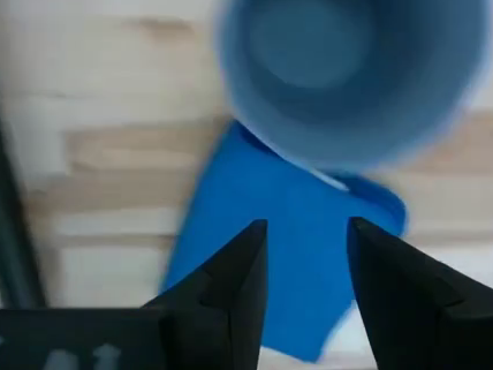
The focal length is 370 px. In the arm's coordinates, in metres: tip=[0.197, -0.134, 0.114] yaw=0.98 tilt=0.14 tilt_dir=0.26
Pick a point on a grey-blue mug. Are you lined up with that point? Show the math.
Grey-blue mug: at (354, 57)
Spot straight below the gripper: (267, 112)
Gap right in the picture ≈ 0.049 m
Gap up in the picture ≈ 0.031 m
Picture right, in the arm's axes = (cos(yaw), sin(yaw)) = (cos(0.98), sin(0.98)) = (0.557, 0.830)
Picture up, in the arm's axes = (-sin(yaw), cos(yaw)) = (-0.830, 0.557)
Move = gap right * picture right + gap up * picture up = 0.049 * (0.557, 0.830) + 0.031 * (-0.830, 0.557) = (0.002, 0.058) m
Target = tip + move = (0.197, -0.134) + (0.002, 0.058) = (0.199, -0.076) m
Length of the move = sqrt(0.002^2 + 0.058^2) = 0.058 m
Lined up (within 0.02 m)? 0.058 >= 0.02, so no
